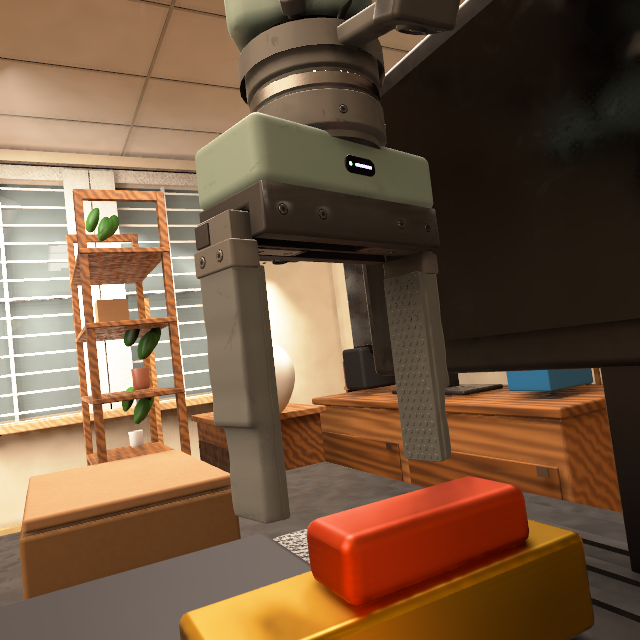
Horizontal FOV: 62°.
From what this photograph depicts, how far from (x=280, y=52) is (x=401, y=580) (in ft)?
0.71

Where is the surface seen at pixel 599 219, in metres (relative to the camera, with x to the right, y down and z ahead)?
(0.228, -0.082, 0.438)

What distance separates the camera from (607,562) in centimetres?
48.1

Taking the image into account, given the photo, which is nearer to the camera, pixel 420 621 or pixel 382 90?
pixel 420 621

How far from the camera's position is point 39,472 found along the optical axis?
147.94 inches

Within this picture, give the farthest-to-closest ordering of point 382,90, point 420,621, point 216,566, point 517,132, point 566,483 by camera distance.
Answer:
1. point 566,483
2. point 382,90
3. point 517,132
4. point 216,566
5. point 420,621

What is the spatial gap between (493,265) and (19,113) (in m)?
3.67

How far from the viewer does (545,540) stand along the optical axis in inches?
8.70

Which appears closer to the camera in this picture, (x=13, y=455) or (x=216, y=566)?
(x=216, y=566)

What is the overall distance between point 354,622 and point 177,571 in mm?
194

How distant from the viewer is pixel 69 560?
1.271ft

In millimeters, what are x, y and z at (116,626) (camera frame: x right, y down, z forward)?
(-102, 153, 268)

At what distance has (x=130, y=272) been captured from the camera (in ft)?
10.64

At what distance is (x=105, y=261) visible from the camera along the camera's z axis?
112.53 inches

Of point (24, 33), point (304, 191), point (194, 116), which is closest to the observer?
point (304, 191)

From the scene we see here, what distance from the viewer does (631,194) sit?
413 millimetres

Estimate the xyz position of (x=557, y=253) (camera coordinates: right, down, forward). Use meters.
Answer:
(0.211, -0.059, 0.475)

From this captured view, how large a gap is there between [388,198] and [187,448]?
269.9cm

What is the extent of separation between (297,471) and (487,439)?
3.014 ft

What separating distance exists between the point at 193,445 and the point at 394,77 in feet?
13.01

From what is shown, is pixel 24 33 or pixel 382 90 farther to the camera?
pixel 24 33

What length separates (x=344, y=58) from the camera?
22.9 centimetres

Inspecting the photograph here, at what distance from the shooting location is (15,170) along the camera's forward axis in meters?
3.79
